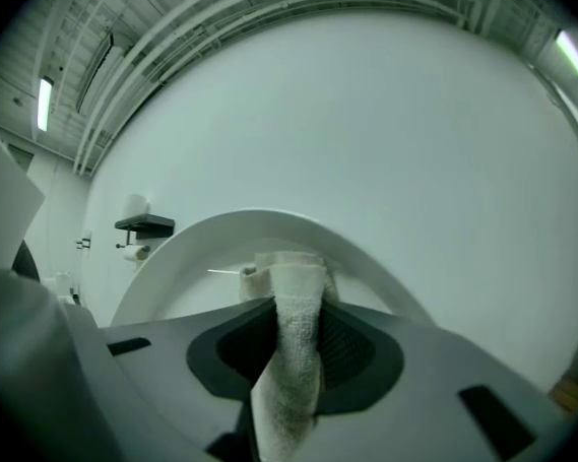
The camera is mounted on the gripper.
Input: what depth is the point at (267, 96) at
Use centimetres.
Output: It's about 36.8 centimetres away.
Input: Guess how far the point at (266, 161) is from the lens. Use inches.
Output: Looks like 12.6 inches.
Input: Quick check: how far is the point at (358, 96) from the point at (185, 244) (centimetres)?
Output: They're about 46.1 centimetres apart.
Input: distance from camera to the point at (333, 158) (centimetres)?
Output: I'd say 27.4 centimetres.
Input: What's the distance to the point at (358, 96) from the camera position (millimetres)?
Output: The depth is 280 millimetres.
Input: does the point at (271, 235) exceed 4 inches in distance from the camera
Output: Yes
